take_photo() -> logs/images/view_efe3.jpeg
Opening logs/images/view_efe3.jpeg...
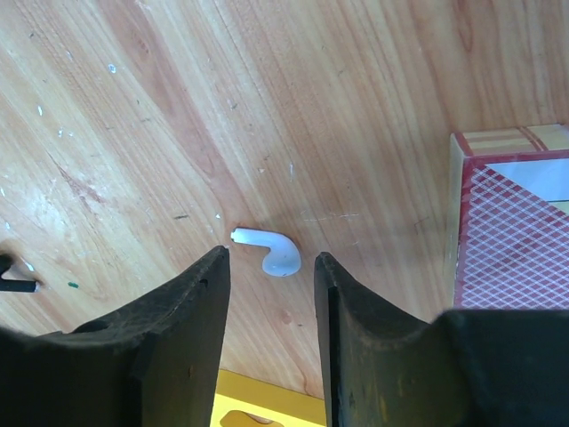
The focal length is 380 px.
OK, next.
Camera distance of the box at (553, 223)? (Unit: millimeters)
117 mm or so.
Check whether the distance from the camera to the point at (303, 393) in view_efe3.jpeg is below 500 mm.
Yep
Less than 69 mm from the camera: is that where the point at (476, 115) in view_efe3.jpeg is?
Nope
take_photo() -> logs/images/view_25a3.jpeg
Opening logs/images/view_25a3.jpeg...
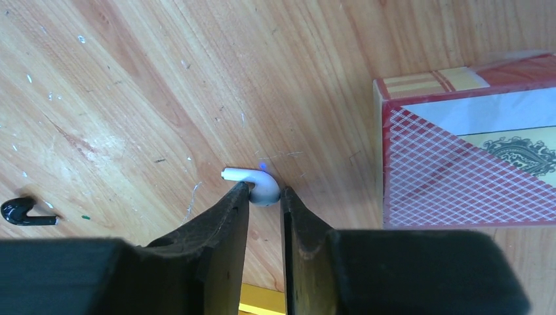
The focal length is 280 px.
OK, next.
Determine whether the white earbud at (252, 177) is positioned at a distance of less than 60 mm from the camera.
Nope
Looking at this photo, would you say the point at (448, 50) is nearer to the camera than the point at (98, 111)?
Yep
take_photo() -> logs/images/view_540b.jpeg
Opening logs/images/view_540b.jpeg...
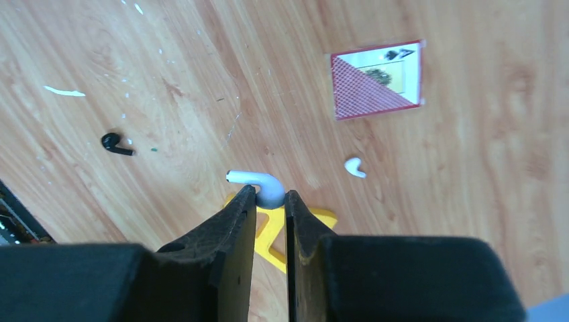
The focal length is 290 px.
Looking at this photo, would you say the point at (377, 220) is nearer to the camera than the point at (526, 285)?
Yep
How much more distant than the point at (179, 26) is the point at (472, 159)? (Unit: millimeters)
The gap is 81 mm.
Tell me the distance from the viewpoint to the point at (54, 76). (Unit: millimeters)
Its depth is about 267 mm.
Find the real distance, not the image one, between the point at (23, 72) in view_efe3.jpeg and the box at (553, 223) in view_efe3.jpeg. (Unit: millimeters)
I'd say 194 mm.
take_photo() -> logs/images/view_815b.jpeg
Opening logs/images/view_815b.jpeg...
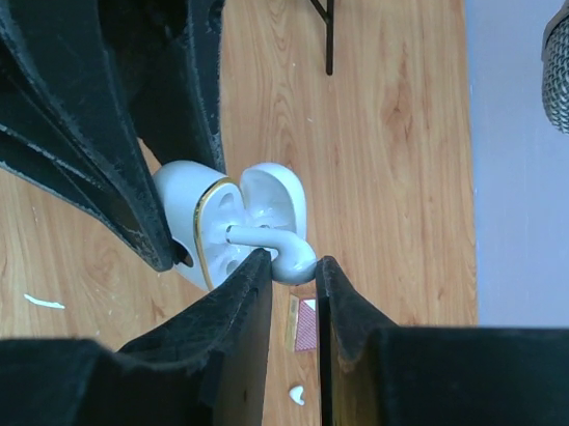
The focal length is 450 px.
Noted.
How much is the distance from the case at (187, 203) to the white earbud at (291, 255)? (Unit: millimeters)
I get 36 mm.
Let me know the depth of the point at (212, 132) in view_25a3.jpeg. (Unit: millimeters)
135 mm, roughly.
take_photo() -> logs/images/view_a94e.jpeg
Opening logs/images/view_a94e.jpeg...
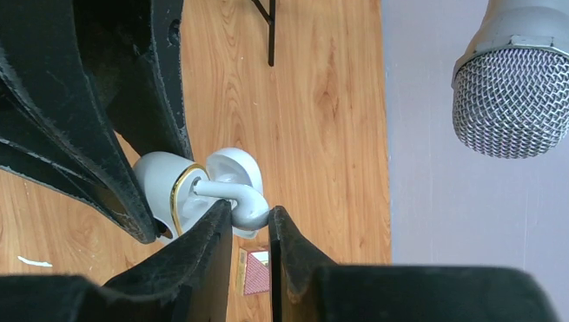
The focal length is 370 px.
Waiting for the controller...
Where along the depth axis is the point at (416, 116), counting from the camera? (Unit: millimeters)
Approximately 676 mm.
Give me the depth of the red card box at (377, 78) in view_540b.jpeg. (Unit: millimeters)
Around 279 mm.
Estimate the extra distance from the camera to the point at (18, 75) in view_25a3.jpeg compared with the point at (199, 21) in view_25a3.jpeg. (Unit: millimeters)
Just about 26 mm.
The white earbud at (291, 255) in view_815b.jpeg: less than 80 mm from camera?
Nope
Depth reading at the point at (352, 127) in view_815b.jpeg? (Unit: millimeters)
It's roughly 553 mm from the lens.
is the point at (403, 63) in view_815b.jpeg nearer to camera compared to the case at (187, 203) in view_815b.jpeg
Nope
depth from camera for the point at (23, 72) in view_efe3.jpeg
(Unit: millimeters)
Roughly 145 mm.
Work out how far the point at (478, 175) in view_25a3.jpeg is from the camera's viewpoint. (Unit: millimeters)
I'd say 104 mm.
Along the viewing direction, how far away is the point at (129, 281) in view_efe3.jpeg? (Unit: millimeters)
The camera is 198 mm from the point at (129, 281) in view_efe3.jpeg.
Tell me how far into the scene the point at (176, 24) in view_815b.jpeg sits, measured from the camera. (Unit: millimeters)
124 mm, roughly.
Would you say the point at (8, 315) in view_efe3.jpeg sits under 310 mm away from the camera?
Yep
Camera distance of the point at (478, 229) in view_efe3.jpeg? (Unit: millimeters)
Maybe 123 mm.
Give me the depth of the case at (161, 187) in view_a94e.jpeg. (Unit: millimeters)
Its depth is about 136 mm.
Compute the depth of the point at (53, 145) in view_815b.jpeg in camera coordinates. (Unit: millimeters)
That's 131 mm.
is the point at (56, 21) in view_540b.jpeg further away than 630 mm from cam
Nope
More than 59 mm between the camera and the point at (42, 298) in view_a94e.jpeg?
Nope
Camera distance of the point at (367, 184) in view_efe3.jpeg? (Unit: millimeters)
Around 144 mm.
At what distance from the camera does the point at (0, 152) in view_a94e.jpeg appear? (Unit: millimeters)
Depth: 127 mm.
